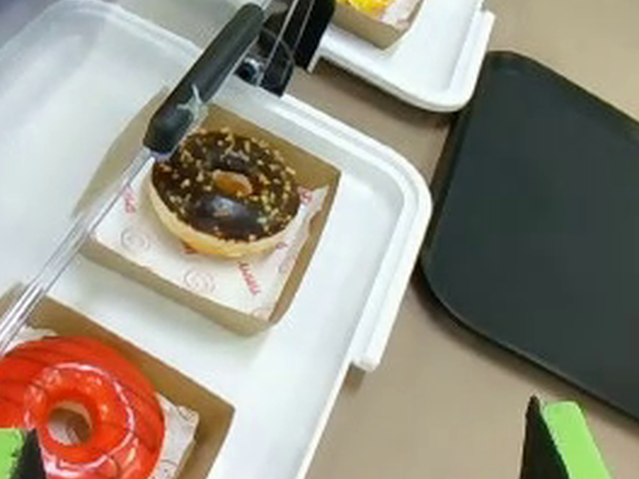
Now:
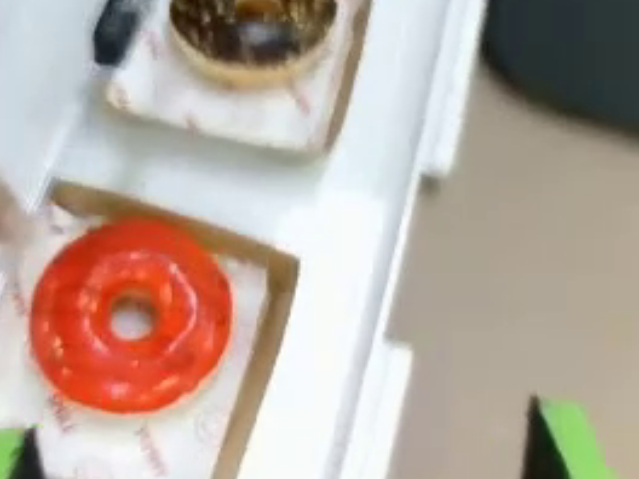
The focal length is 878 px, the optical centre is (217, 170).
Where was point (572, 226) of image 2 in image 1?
[475, 439]
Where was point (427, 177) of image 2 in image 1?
[355, 369]
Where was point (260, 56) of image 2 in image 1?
[226, 228]
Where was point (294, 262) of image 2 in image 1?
[229, 411]
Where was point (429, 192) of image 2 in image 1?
[353, 384]
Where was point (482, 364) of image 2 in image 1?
out of view
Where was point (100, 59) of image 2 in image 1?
[150, 149]
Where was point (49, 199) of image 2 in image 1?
[10, 303]
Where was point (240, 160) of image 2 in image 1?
[187, 318]
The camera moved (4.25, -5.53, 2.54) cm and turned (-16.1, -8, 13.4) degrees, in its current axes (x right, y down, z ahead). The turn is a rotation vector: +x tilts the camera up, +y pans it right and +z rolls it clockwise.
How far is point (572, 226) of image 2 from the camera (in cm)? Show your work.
Match in image 1: (475, 439)
Lens distortion: too large to triangulate
Depth by eye ≈ 45.5 cm
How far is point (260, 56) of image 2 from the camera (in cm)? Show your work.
Match in image 1: (226, 228)
Lens distortion: small
With the camera's turn undone = (226, 228) rotated by (16.1, 8, -13.4) degrees = (335, -39)
Shift in y = -39 − 56 = -95 px
Pixels from centre = -39 − 170 = -209 px
Depth = (focal length × move down − pixels from centre × move ahead) / shift = (878 × (-5.53) − (-209) × 2.54) / (-95) = (-4855.34 − (-530.86)) / (-95) = -4324.48 / (-95) = 45.5 cm
